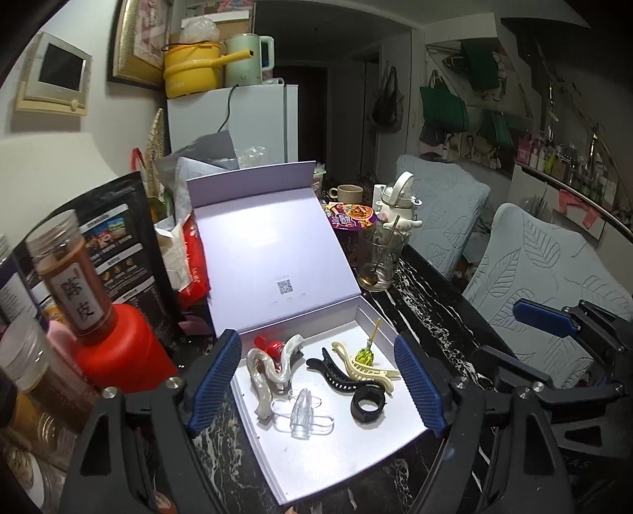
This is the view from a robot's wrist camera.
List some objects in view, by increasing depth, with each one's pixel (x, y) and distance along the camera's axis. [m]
1. black food pouch: [116, 227]; 0.220 m
2. clear plastic hair claw: [303, 423]; 0.252 m
3. black ring: [374, 394]; 0.268 m
4. white cardboard box: [277, 269]; 0.355 m
5. glass cup: [378, 259]; 0.425 m
6. beige mug: [345, 194]; 0.767 m

